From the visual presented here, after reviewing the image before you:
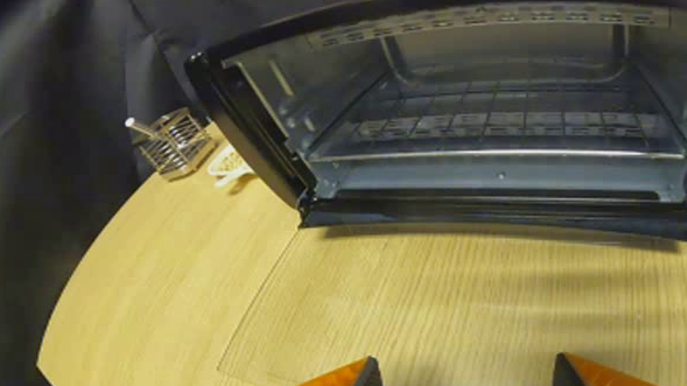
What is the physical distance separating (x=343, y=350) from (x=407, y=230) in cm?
10.0

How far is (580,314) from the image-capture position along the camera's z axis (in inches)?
6.46

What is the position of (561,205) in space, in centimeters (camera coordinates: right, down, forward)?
(13.4, 0.3, 19.5)

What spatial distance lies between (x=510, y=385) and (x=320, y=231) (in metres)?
0.194

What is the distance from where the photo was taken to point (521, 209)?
20.9cm

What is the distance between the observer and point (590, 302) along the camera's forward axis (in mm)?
165

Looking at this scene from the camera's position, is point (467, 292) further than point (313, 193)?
No

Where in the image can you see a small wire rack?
[175, 140]

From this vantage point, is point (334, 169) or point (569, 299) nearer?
point (569, 299)

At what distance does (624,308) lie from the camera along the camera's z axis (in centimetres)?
15.0

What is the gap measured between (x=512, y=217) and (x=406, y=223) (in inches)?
3.13

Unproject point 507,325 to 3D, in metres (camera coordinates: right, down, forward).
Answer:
(0.093, 0.074, 0.182)

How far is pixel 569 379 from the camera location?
100 millimetres

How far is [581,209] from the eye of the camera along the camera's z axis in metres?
0.188

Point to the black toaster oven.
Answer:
(524, 93)

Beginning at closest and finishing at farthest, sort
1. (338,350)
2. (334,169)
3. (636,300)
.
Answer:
1. (636,300)
2. (338,350)
3. (334,169)

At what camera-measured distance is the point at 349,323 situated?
0.228 metres

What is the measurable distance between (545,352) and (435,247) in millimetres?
108

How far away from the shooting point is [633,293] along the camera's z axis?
15.3 cm

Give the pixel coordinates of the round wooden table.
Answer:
(151,303)
